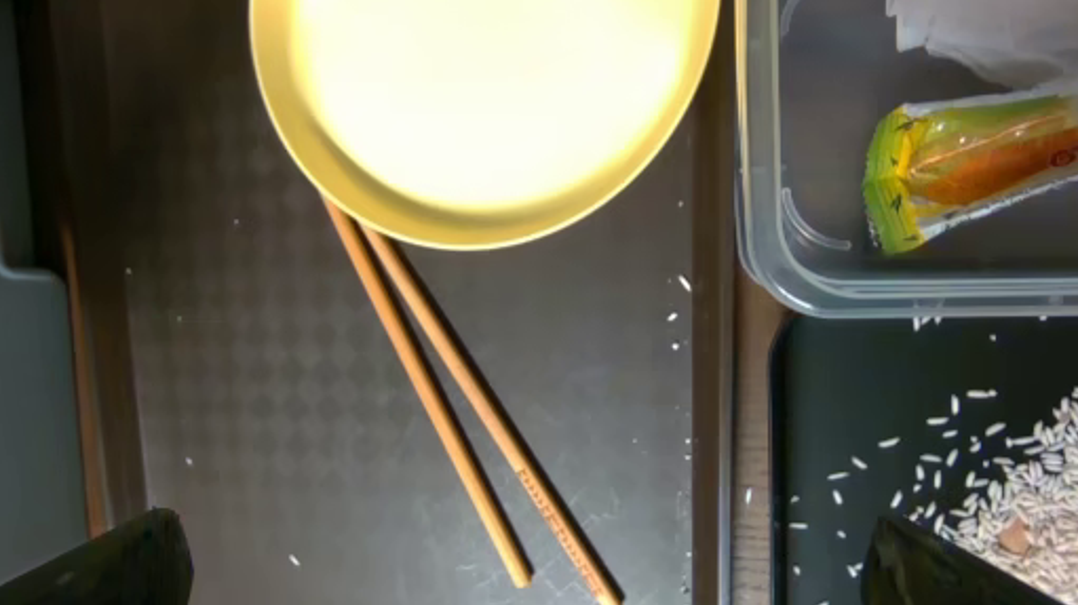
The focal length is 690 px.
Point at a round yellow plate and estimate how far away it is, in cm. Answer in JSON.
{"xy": [477, 72], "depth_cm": 27.7}
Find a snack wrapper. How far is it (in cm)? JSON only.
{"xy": [971, 154], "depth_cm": 21.8}
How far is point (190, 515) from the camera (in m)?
0.34
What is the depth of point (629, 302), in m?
0.27
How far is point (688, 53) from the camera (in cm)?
25.1
